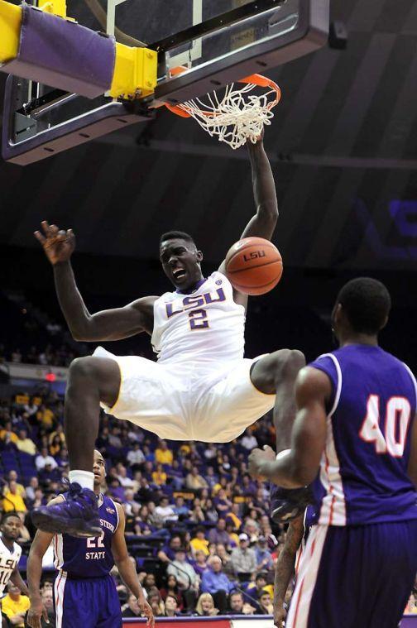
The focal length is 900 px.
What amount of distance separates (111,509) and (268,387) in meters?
3.27

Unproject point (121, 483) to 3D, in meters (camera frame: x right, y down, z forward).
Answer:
(-1.52, 2.95, 15.70)

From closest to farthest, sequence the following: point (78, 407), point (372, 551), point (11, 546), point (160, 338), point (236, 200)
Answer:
point (372, 551) < point (78, 407) < point (160, 338) < point (11, 546) < point (236, 200)

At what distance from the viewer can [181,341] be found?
5258mm

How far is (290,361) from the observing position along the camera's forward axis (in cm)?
462

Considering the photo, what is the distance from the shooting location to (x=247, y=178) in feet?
69.0

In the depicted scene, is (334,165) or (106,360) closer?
(106,360)

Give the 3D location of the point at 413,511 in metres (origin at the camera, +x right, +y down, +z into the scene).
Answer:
(0.83, 0.80, 3.67)

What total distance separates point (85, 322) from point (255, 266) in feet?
3.88

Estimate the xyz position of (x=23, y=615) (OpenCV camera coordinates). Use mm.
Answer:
(-2049, 3338, 10008)

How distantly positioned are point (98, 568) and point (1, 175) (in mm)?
14185

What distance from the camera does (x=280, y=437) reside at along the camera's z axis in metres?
4.48

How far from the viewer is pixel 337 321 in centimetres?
383

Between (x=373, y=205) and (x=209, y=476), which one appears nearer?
(x=209, y=476)

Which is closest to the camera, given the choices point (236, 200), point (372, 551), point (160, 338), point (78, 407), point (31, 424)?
point (372, 551)

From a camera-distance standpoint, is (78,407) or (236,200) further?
(236,200)

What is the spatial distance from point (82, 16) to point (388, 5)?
12771 millimetres

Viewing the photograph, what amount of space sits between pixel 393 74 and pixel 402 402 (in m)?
16.4

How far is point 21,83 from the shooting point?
6.45 metres

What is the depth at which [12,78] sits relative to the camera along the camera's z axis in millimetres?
6496

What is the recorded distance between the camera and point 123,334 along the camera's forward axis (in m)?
5.89

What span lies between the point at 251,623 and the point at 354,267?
15.8 meters

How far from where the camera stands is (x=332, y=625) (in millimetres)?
3633
